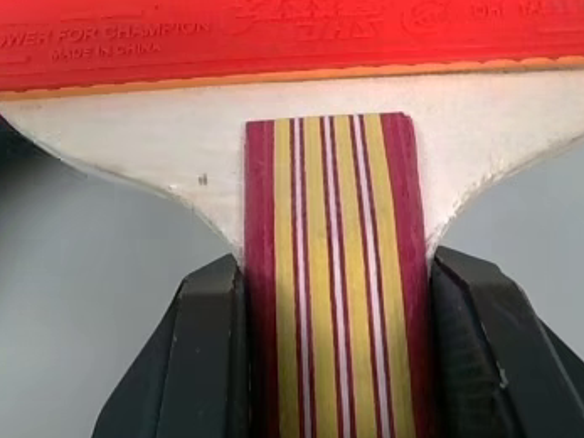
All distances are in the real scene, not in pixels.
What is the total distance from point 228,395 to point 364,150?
41mm

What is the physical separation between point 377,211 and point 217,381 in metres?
0.034

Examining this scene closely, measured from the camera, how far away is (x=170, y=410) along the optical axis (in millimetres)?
63

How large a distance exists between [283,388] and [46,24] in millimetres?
67

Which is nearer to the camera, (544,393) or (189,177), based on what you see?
(544,393)

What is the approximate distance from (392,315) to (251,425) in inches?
0.86

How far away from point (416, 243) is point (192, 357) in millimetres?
35

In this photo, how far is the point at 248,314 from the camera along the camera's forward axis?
86 mm

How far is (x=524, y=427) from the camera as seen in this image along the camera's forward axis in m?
0.063

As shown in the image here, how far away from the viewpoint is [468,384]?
72 millimetres

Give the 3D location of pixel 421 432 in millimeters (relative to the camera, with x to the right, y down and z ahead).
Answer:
(15, 25, 79)

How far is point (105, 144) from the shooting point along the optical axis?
0.099 metres

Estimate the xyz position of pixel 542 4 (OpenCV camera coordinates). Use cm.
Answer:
(3.9, -3.3, 10.4)

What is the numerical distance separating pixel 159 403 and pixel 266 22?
6.1cm

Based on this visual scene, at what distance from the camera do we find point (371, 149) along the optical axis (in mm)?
92

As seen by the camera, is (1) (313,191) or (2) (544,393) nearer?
(2) (544,393)

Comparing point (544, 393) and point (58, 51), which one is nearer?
point (544, 393)

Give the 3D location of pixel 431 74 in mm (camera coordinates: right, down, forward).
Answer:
(21, -22, 100)

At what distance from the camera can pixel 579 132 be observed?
0.101 meters

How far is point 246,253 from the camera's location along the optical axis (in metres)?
0.089

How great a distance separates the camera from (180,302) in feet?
0.261
